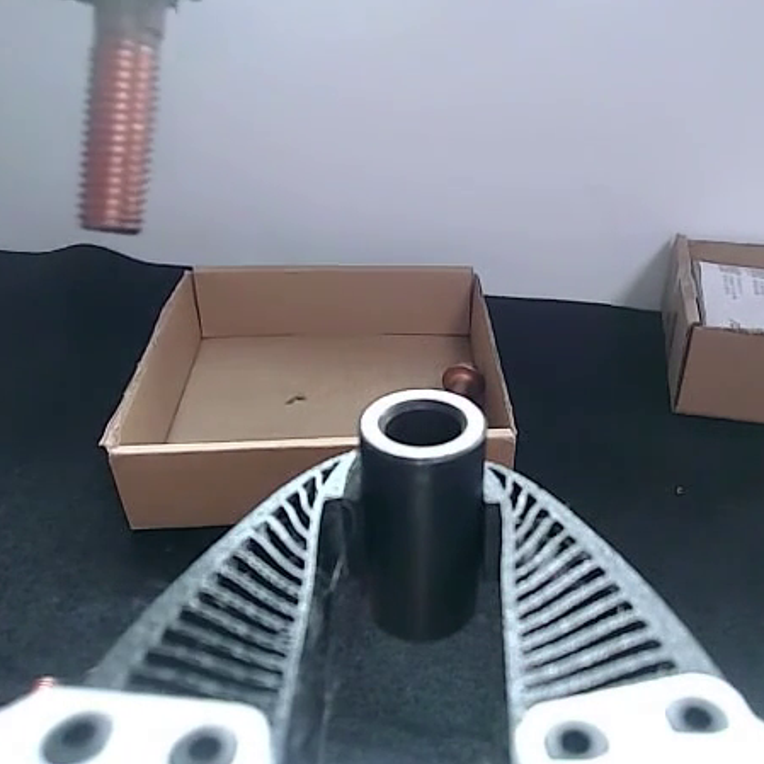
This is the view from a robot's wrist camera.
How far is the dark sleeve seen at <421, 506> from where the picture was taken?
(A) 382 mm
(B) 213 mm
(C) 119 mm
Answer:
(C)
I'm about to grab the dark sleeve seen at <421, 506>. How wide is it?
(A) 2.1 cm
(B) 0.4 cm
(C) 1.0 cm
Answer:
(A)
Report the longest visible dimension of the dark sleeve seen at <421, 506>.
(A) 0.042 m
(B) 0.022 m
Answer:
(A)
